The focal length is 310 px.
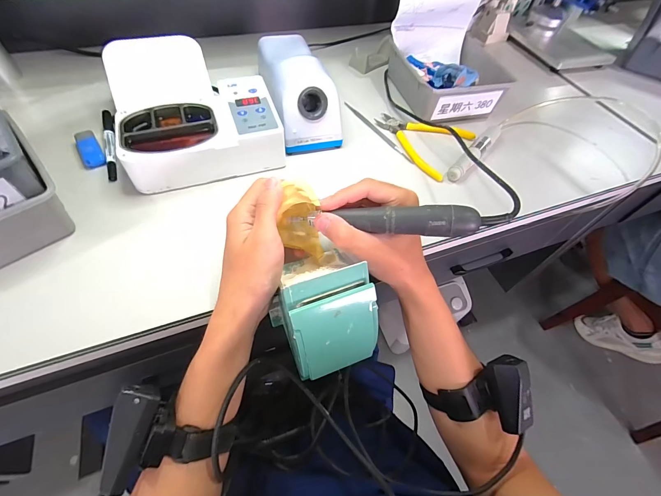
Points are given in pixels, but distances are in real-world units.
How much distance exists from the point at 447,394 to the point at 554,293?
4.744 feet

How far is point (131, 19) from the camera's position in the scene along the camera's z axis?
1.899ft

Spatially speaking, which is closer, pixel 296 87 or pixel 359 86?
pixel 296 87

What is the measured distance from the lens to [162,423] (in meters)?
0.244

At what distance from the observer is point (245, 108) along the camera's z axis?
391 mm

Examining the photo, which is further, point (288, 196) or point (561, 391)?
point (561, 391)

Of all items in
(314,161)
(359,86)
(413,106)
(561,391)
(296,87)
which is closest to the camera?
(296,87)

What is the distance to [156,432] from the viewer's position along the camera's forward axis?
0.237 m

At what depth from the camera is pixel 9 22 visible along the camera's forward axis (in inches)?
19.11

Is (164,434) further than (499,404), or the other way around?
(499,404)

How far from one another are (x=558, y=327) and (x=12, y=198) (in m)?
1.607

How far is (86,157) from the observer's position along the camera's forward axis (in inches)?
15.38

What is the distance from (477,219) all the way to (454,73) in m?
0.351

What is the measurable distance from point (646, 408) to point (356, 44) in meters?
1.565

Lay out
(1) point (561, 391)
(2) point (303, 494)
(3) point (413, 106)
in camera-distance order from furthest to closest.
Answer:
1. (1) point (561, 391)
2. (3) point (413, 106)
3. (2) point (303, 494)

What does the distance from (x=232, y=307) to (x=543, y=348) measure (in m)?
1.406

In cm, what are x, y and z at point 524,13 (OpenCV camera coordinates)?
(47.0, -56.8, 75.6)

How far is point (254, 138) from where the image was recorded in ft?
1.241

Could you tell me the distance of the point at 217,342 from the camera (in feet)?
0.851

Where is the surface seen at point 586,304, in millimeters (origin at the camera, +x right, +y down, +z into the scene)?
(957, 209, 1166)

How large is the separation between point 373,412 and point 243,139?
15.05 inches

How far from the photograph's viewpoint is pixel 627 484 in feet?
3.435

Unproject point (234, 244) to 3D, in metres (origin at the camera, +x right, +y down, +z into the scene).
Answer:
(-0.084, -0.003, 0.271)
